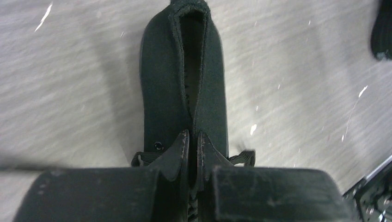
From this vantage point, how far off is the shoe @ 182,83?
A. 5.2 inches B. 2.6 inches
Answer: A.
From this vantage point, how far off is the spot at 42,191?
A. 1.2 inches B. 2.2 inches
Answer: A.
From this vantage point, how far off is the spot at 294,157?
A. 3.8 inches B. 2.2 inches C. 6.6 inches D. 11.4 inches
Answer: D.
